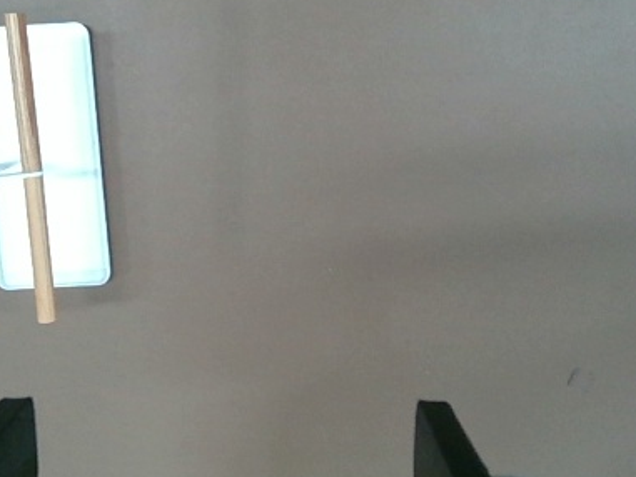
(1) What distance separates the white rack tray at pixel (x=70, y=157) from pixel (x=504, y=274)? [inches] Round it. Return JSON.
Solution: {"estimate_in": 17}
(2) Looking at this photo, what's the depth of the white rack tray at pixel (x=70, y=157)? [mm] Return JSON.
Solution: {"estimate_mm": 567}
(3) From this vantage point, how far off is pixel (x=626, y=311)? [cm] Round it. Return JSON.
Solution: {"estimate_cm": 66}
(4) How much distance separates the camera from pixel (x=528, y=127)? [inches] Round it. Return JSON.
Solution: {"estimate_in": 24}
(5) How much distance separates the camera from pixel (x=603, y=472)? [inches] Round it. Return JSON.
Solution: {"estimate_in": 27}
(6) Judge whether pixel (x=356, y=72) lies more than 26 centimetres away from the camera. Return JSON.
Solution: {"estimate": true}
